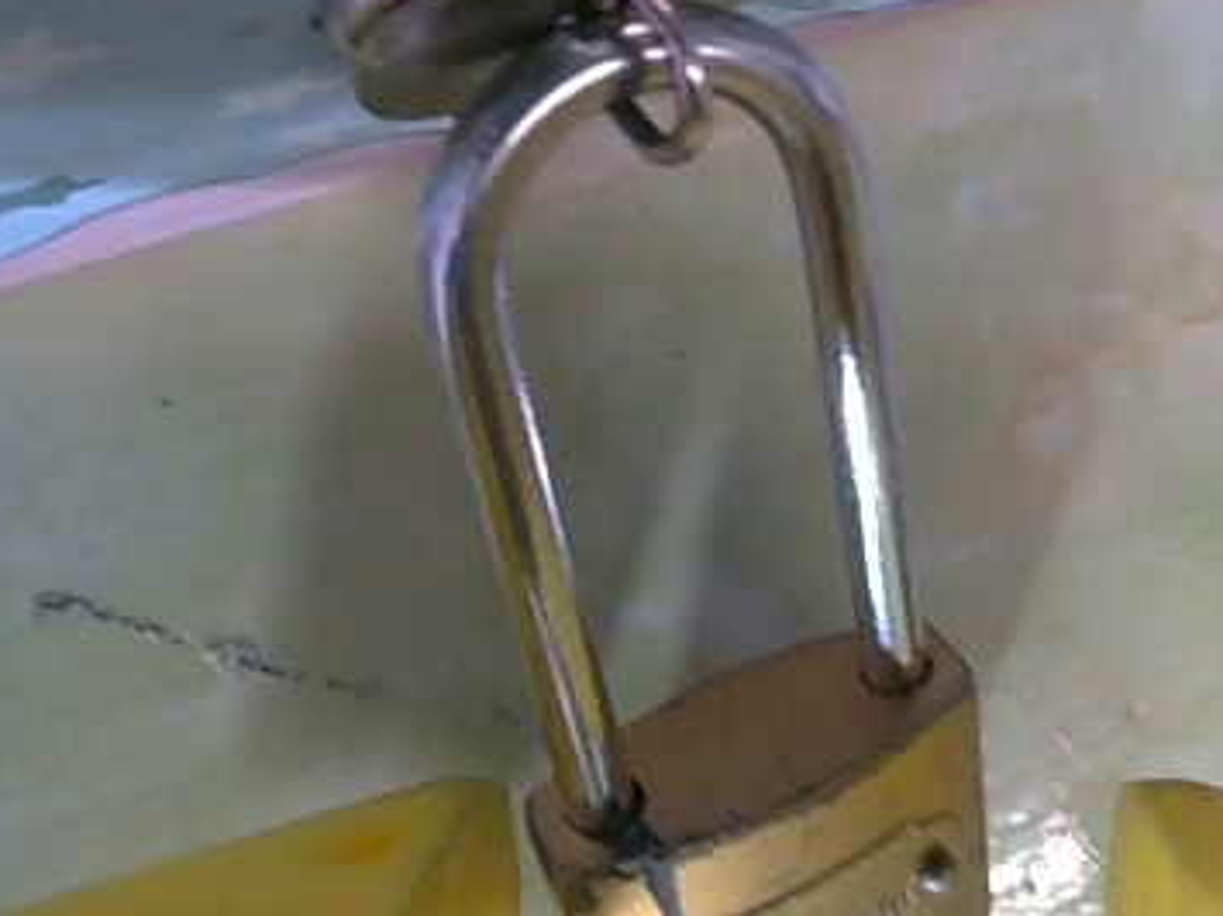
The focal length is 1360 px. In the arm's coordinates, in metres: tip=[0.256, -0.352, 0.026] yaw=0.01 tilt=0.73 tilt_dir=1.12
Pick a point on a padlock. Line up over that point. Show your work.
Padlock: at (769, 876)
Where the gripper would land: (811, 762)
Gap right in the image ≈ -0.006 m
Gap up in the image ≈ -0.005 m
Image right, in the arm's axes = (cos(yaw), sin(yaw)) = (cos(0.01), sin(0.01)) = (1.000, 0.010)
Image up, in the arm's axes = (-sin(yaw), cos(yaw)) = (-0.010, 1.000)
Move = gap right × image right + gap up × image up = -0.006 × (1.000, 0.010) + (-0.005) × (-0.010, 1.000) = (-0.006, -0.005) m
Goal = tip + move = (0.256, -0.352) + (-0.006, -0.005) = (0.250, -0.357) m
Length of the move = √((-0.006)² + (-0.005)²) = 0.008 m
Lined up before the move (within 0.02 m)? 0.008 < 0.02, so yes
